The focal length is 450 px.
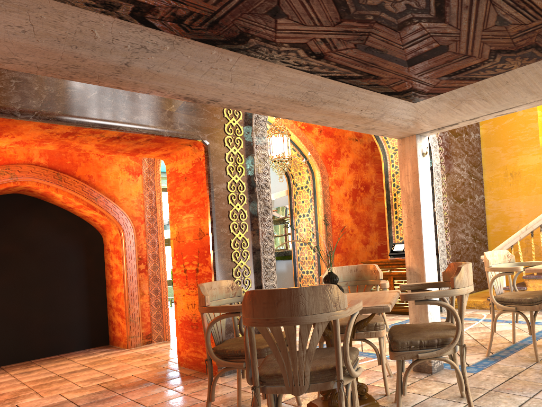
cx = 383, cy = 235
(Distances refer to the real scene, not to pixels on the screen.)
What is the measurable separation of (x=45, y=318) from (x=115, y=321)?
0.98 meters

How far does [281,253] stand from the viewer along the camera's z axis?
12.5 m

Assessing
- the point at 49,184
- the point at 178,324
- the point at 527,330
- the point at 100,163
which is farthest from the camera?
the point at 100,163

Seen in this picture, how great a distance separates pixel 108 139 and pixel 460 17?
4049 millimetres

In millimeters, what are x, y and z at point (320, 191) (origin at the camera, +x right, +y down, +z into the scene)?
(-1405, -1048, 10558)

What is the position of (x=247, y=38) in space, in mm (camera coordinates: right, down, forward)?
(-745, -1080, 2475)

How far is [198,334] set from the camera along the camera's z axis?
5.48 metres

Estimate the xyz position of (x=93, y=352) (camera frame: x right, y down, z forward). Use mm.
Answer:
(-4585, 1885, 7285)

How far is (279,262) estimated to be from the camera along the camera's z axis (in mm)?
12673

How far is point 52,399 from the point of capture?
483cm

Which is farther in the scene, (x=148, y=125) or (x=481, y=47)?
(x=148, y=125)

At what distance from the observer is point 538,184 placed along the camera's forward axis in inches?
360

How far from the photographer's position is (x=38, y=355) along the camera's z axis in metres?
7.14

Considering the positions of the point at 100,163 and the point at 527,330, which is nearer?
the point at 527,330

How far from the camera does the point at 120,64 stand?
2.44 m

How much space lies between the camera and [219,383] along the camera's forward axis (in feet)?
16.2

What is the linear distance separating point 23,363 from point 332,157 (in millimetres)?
7034

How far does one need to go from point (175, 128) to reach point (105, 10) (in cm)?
302

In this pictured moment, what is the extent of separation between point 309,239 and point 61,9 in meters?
8.87

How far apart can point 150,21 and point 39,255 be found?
675 centimetres

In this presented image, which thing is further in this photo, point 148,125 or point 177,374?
point 177,374

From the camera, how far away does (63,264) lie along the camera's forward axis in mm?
7462

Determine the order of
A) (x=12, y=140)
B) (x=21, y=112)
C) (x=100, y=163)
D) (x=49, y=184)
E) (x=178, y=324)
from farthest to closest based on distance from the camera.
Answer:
1. (x=100, y=163)
2. (x=49, y=184)
3. (x=178, y=324)
4. (x=12, y=140)
5. (x=21, y=112)
